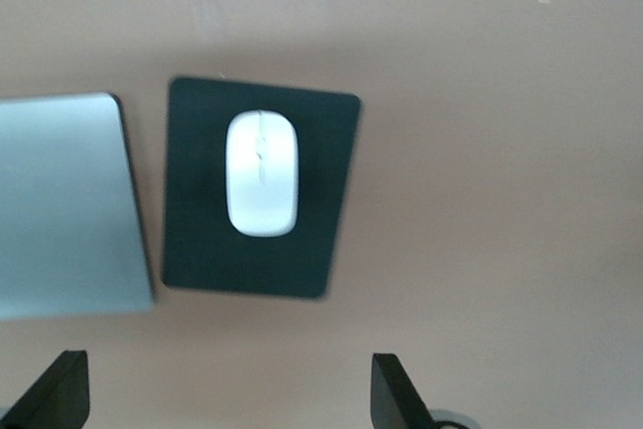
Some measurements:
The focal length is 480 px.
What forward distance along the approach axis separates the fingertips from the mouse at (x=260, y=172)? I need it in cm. 25.7
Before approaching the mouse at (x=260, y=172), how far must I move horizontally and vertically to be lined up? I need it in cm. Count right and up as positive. +0.9, +4.8
